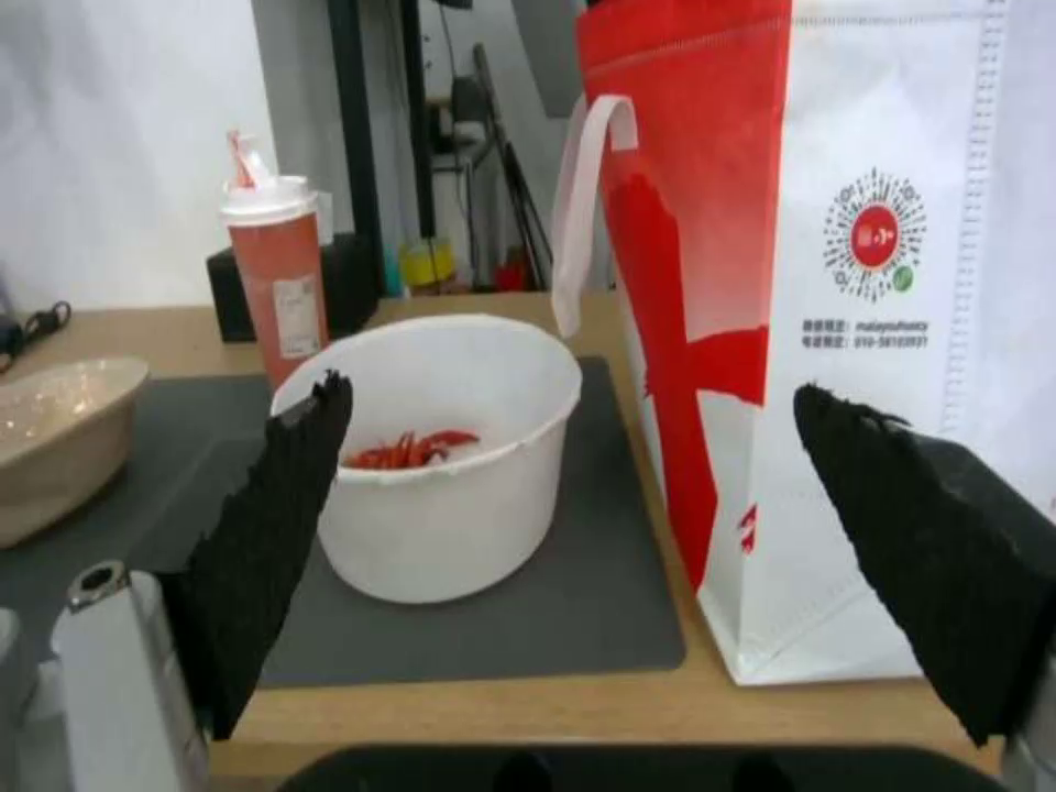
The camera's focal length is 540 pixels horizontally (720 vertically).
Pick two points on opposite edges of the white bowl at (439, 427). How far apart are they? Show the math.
True size ≈ 22.3 cm
Opposite edges: (400, 323), (497, 580)
Size in the image = √((497 − 400)² + (580 − 323)²) = 275 px
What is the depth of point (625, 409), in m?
0.573
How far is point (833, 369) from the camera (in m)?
0.262
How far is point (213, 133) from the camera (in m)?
0.850
